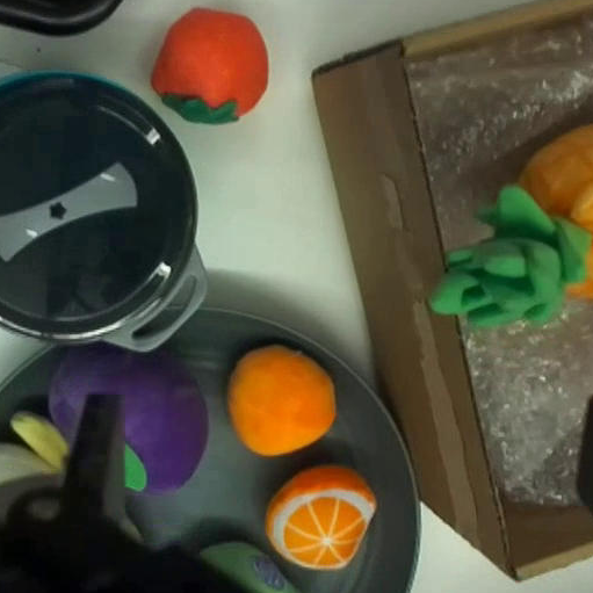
| the tomato - width | 54 millimeters |
| depth at the dark glassy lid | 358 millimeters |
| the cardboard box distance from lens | 392 millimeters |
